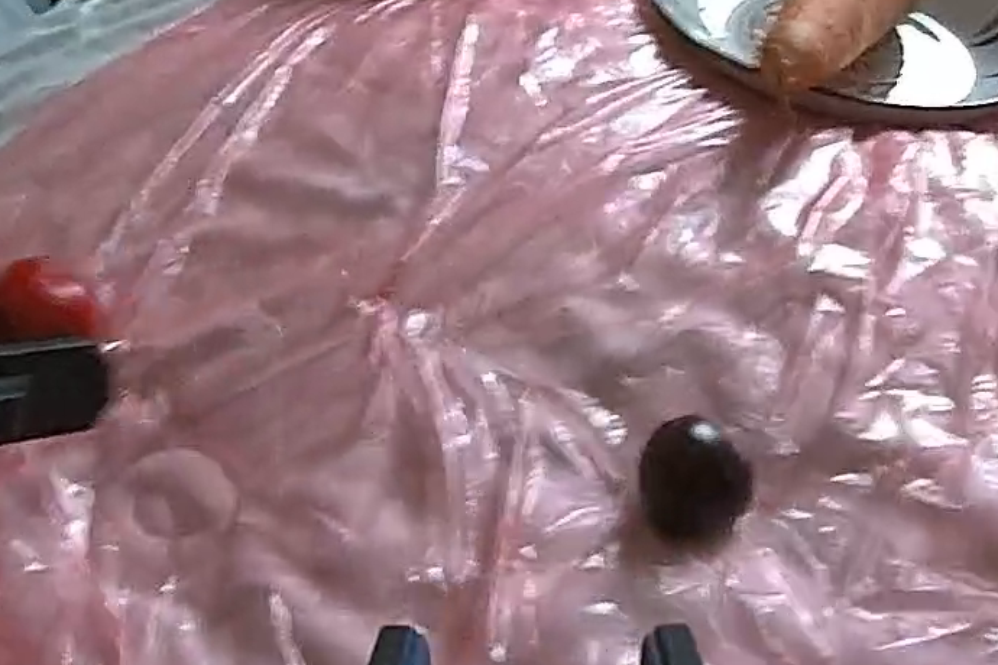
Prompt: Does the width of the small dark fruit located at column 690, row 470 exceed 6 centimeters?
A. Yes B. No
Response: B

Prompt: In this picture, how far from the camera is the small dark fruit located at column 690, row 470?
A. 10.4 centimeters B. 20.7 centimeters
Response: B

